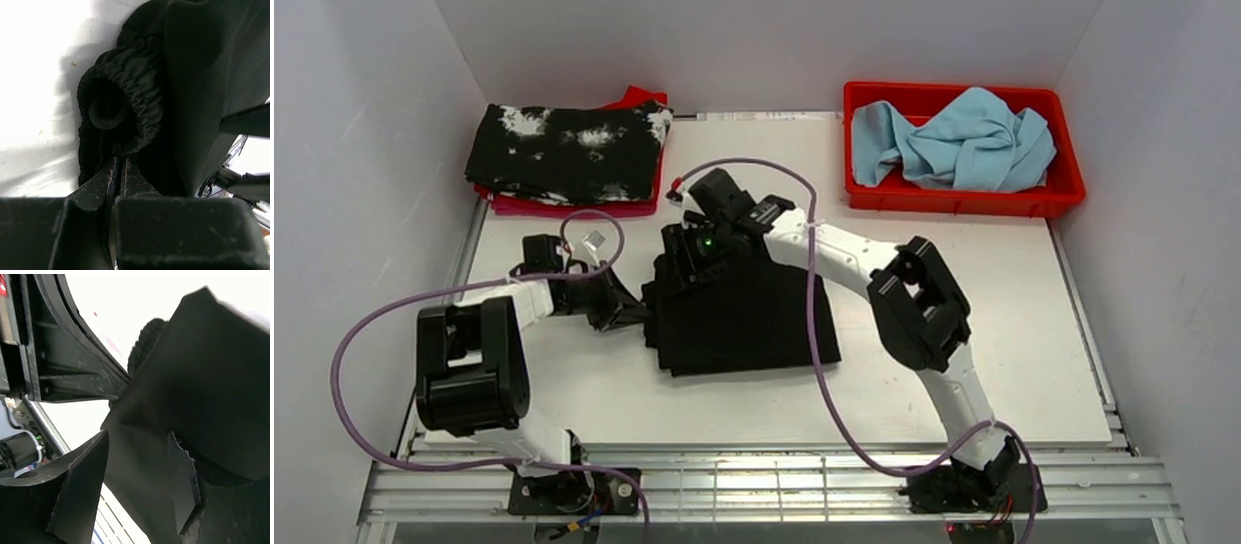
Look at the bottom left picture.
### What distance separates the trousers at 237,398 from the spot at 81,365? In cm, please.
11.2

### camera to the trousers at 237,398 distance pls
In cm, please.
12.9

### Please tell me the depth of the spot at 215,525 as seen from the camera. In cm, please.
6.0

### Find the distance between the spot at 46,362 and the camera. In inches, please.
6.5

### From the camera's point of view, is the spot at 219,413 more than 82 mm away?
Yes

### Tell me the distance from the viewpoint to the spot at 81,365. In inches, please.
6.6

